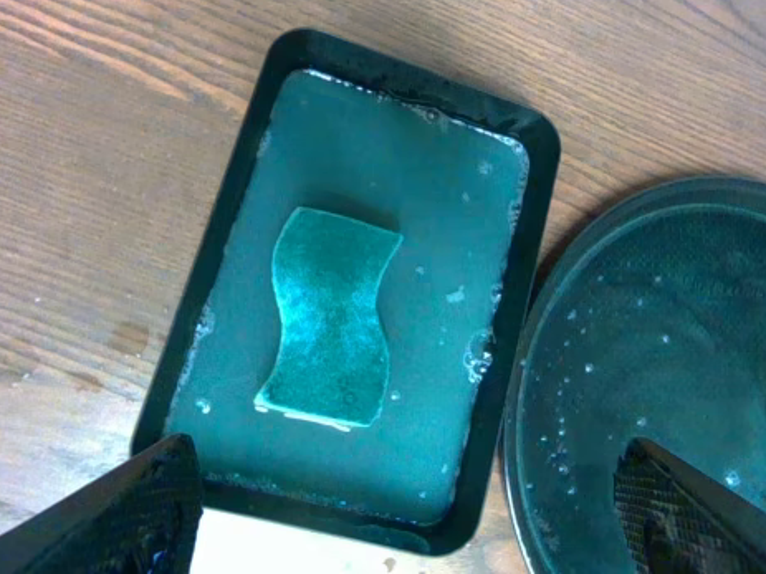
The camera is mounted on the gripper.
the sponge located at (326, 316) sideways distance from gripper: 0.05 m to the left
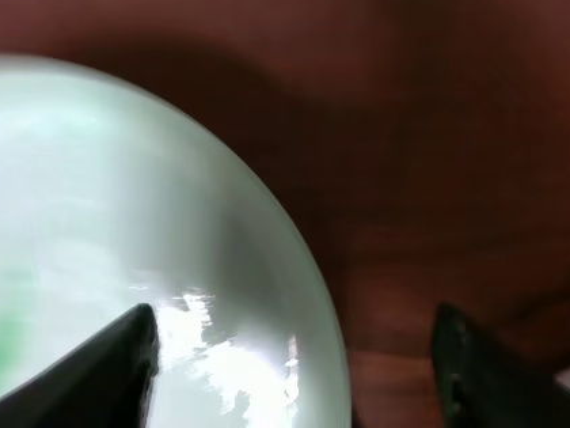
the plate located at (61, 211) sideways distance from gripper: 0.08 m to the left
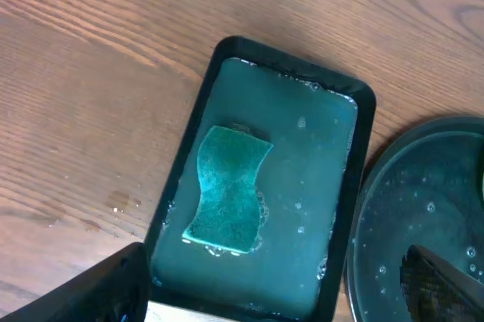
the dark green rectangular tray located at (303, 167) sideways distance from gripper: 0.03 m to the right
